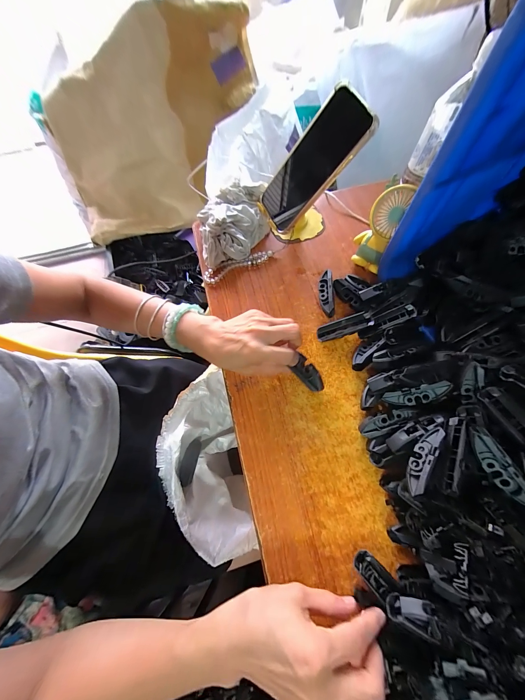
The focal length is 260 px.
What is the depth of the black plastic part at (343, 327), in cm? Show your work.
Edge pixels: (316, 337), (370, 318)
Actual size ≈ 7.6 cm
Apparent size = √((370 − 316)² + (337 − 318)²) = 57 px
Depth = focal length × actual size / apparent size = 260 × 7.6 / 57 = 34.7 cm
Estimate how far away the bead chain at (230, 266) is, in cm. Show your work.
Edge pixels: (203, 281), (272, 250)
Actual size ≈ 11.8 cm
Apparent size = √((272 − 203)² + (281 − 250)²) = 76 px
Depth = focal length × actual size / apparent size = 260 × 11.8 / 76 = 40.4 cm
